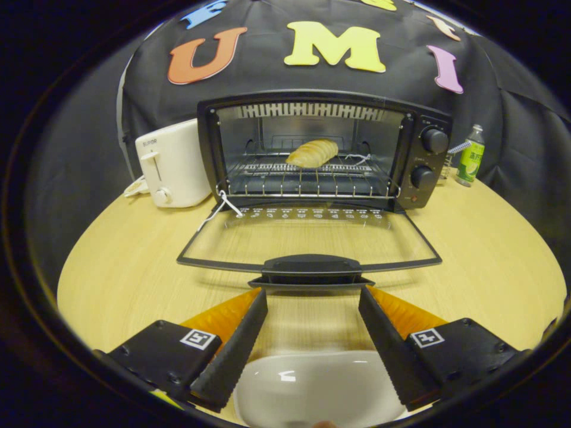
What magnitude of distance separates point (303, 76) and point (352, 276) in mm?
640

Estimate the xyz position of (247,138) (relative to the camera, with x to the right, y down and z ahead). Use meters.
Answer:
(-0.074, -0.160, 0.333)

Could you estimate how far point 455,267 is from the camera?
16.4 centimetres

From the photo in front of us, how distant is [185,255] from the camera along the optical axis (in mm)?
170

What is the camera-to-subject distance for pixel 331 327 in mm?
134

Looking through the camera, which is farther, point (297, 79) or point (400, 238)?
point (297, 79)

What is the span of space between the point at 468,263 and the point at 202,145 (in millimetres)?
391

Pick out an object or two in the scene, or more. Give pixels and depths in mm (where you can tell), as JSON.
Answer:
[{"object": "wooden tabletop", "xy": [493, 262]}, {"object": "black door handle", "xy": [311, 267], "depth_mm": 140}]

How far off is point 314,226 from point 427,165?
18.4 centimetres

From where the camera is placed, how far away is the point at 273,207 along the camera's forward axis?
29.9 centimetres

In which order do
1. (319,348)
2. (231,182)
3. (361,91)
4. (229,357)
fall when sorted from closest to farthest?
(229,357) < (319,348) < (231,182) < (361,91)

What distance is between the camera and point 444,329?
52 millimetres

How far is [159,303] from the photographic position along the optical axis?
0.513 feet

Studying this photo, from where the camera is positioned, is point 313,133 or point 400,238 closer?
point 400,238

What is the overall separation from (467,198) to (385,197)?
281mm

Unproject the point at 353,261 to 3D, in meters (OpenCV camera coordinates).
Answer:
(0.052, 0.043, 0.141)

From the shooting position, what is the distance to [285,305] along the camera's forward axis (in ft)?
0.525

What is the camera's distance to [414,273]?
0.172 m
